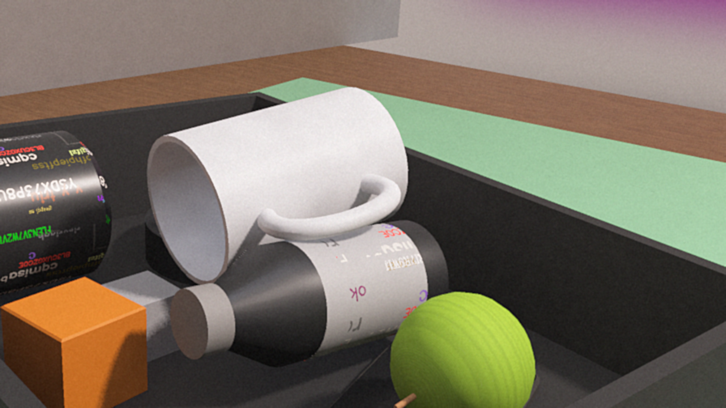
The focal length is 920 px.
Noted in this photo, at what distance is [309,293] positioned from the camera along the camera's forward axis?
1.287 ft

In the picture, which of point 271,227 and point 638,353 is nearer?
point 271,227

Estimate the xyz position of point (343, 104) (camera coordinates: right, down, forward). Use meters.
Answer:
(-0.010, -0.051, 0.475)

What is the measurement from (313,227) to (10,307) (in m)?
0.135

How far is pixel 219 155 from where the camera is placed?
0.424 meters

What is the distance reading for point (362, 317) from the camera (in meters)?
0.413

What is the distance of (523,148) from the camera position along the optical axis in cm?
84.6

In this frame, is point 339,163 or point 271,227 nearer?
point 271,227

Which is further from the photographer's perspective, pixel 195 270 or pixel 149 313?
pixel 195 270

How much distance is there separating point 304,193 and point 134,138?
203 millimetres

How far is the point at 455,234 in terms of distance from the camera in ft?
1.743

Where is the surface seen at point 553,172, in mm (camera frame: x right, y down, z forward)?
(162, -27, 782)

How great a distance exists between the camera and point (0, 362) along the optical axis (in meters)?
0.299

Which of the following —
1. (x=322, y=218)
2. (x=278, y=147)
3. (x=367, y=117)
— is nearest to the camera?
(x=322, y=218)

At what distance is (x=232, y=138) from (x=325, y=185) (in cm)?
5.1

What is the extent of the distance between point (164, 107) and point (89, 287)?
0.217 m

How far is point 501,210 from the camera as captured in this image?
50.2 centimetres

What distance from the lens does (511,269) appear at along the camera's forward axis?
0.504 metres

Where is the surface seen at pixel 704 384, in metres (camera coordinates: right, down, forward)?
(0.129, 0.068, 0.347)

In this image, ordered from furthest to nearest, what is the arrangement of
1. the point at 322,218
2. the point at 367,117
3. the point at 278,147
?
the point at 367,117 → the point at 278,147 → the point at 322,218

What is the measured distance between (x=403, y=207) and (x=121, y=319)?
216 millimetres

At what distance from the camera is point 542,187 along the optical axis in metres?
0.744

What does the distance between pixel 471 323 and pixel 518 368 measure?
0.025 meters
